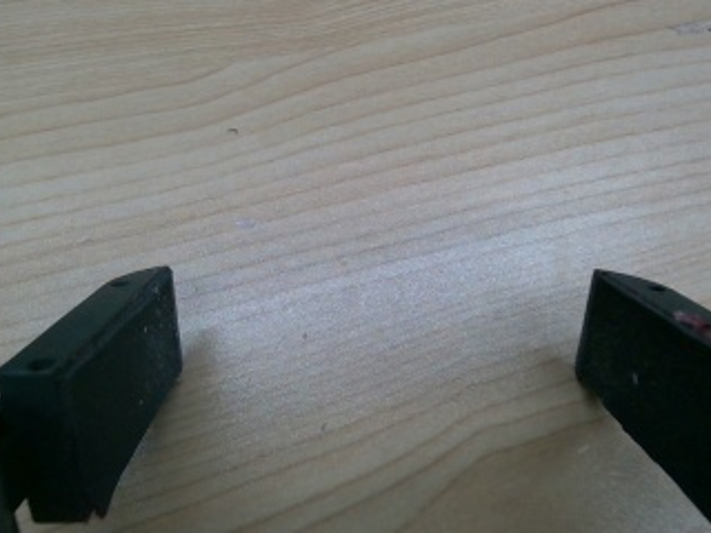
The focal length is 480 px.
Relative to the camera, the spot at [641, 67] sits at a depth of 152 mm.
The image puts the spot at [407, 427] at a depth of 102 mm.
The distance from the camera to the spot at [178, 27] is 150 mm.
